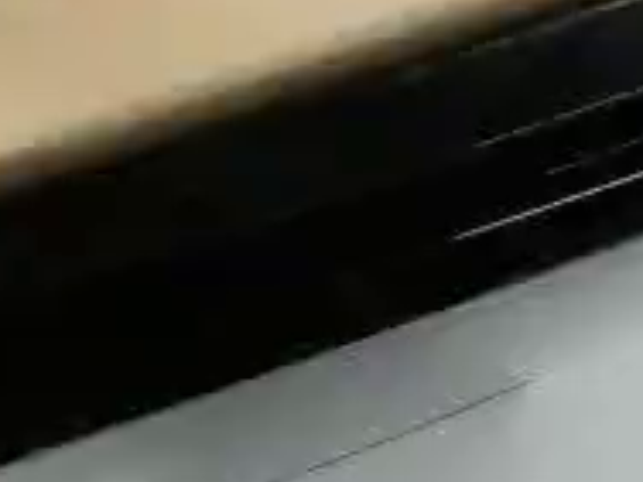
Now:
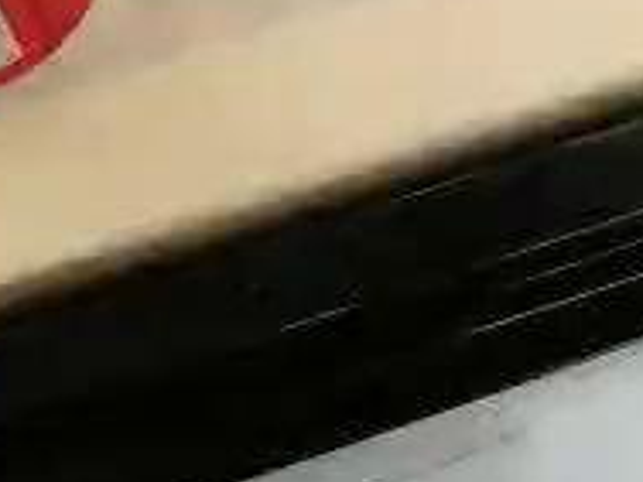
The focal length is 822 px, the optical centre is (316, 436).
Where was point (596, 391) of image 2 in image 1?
[595, 345]
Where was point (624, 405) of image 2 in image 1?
[622, 358]
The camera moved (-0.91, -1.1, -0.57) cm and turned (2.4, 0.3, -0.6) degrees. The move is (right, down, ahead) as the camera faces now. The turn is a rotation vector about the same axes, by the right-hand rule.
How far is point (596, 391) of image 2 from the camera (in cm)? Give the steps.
Match in image 1: (595, 345)
Lens distortion: small
With the camera's turn undone = (595, 345) rotated by (-2.4, -0.3, 0.6) degrees = (590, 383)
Parallax in y = 383 − 391 = -8 px, too small to triangulate
Depth by eye ≈ 98.4 cm
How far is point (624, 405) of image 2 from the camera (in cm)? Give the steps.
Match in image 1: (622, 358)
Lens distortion: small
With the camera's turn undone = (622, 358) rotated by (-2.4, -0.3, 0.6) degrees = (617, 396)
Parallax in y = 396 − 405 = -9 px, too small to triangulate
Depth by eye ≈ 98.5 cm
